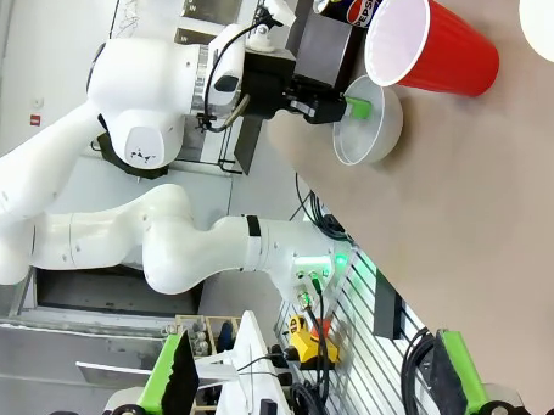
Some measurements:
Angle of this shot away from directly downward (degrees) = 68
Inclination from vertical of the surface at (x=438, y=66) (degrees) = 11
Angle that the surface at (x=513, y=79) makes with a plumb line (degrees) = 90
